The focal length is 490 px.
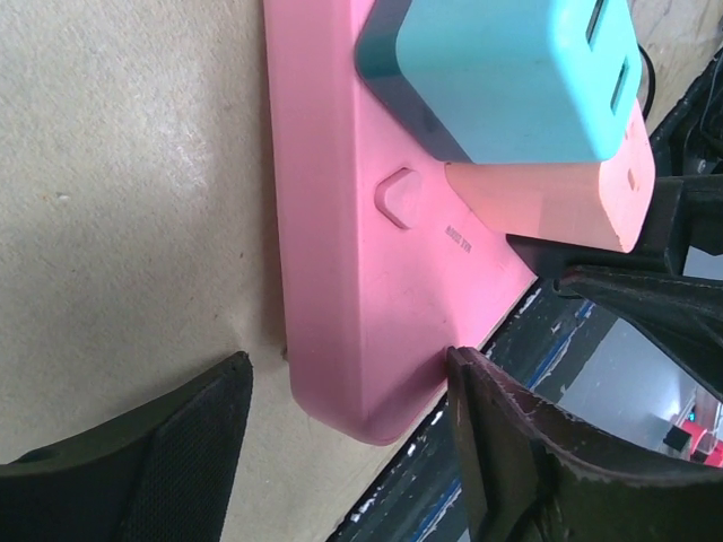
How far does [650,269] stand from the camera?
141 mm

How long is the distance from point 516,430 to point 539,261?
0.290 ft

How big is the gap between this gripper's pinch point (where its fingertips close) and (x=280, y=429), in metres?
0.053

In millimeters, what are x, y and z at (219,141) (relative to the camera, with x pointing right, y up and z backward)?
(-37, 34, -128)

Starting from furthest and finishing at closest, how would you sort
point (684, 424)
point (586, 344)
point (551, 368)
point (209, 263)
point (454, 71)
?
point (684, 424) → point (586, 344) → point (551, 368) → point (209, 263) → point (454, 71)

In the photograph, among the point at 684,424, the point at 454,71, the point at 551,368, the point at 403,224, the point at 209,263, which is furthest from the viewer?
the point at 684,424

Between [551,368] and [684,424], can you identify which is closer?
[551,368]

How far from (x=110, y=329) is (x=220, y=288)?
0.030 meters

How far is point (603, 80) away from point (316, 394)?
3.90 inches

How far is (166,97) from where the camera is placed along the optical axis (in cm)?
11.6

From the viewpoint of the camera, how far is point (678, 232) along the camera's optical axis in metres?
0.140

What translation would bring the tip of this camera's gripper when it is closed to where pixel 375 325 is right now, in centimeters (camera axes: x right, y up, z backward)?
(0.5, 1.2, 2.7)

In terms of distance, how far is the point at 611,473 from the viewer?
0.059 meters

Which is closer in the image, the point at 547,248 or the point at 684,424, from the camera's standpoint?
the point at 547,248

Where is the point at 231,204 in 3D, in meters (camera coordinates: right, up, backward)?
(-0.036, 0.018, -0.136)

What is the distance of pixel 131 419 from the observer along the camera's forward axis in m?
0.095

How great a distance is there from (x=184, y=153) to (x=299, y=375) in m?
0.065

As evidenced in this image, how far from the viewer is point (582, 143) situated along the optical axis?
92 mm

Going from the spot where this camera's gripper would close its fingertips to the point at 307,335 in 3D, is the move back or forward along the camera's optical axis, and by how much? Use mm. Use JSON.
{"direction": "back", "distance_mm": 20}

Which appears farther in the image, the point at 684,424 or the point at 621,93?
the point at 684,424

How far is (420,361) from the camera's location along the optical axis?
0.139 meters

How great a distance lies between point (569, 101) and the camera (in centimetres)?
8.3

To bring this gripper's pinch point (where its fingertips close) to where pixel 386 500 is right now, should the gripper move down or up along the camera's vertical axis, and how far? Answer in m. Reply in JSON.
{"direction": "down", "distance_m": 0.089}

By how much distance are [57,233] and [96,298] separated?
0.74 inches

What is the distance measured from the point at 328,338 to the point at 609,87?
83mm

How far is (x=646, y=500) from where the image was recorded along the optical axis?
0.156 feet

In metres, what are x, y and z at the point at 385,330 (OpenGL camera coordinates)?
(0.006, -0.015, -0.124)
